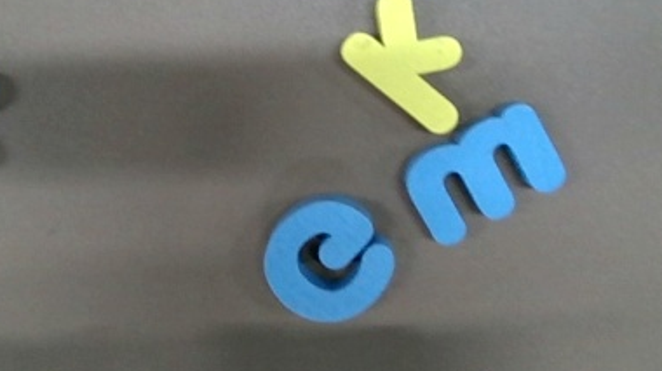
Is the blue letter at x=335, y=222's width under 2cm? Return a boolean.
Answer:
False
